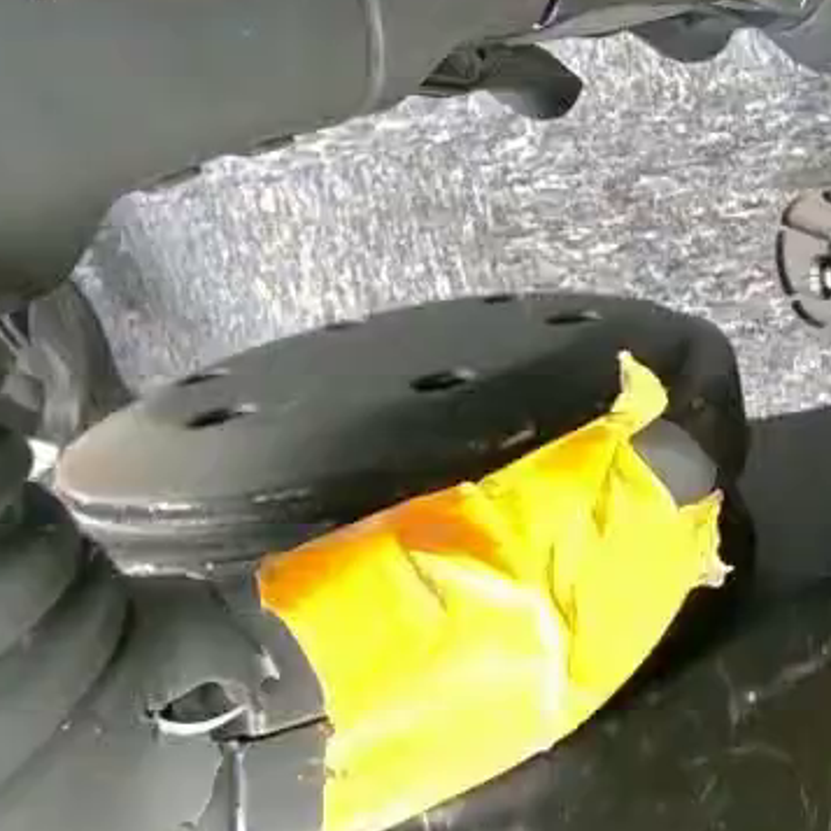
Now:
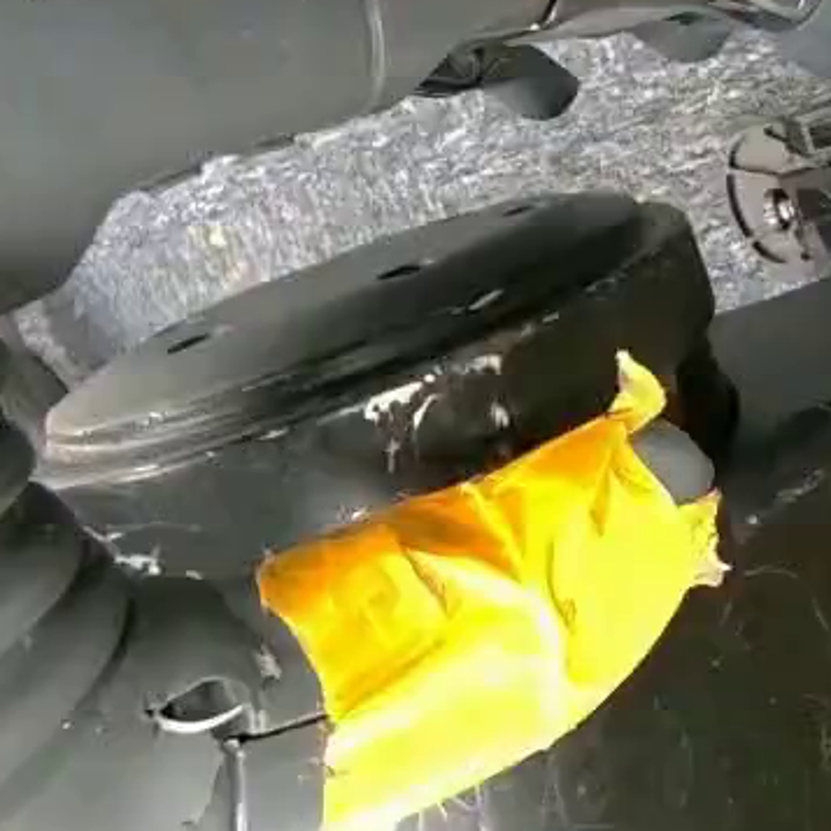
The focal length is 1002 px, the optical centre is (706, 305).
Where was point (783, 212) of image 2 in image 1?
[827, 280]
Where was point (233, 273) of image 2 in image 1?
[277, 240]
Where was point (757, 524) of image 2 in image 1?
[755, 702]
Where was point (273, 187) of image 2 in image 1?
[330, 162]
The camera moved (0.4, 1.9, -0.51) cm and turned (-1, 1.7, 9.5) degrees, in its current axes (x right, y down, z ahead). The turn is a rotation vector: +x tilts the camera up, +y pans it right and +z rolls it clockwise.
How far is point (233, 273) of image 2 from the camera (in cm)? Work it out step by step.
In image 1: (277, 240)
Lens distortion: small
Without the rotation = (277, 240) rotated by (1, -1.7, -9.5) degrees = (235, 297)
Parallax in y = 297 - 273 = 24 px
Pixels from centre = 297 - 305 = -8 px
Depth = (focal length * move down - pixels from centre * move ahead) / parallax = (1002 * 1.9 - (-8) * (-0.51)) / 24 = (1903.8 - 4.08) / 24 = 1899.72 / 24 = 79.2 cm
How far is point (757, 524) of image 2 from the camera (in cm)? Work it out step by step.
In image 1: (755, 702)
Lens distortion: small
Without the rotation = (755, 702) rotated by (1, -1.7, -9.5) degrees = (788, 670)
Parallax in y = 670 - 524 = 146 px
Pixels from centre = 670 - 305 = 365 px
Depth = (focal length * move down - pixels from centre * move ahead) / parallax = (1002 * 1.9 - 365 * (-0.51)) / 146 = (1903.8 - (-186.15)) / 146 = 2089.95 / 146 = 14.3 cm
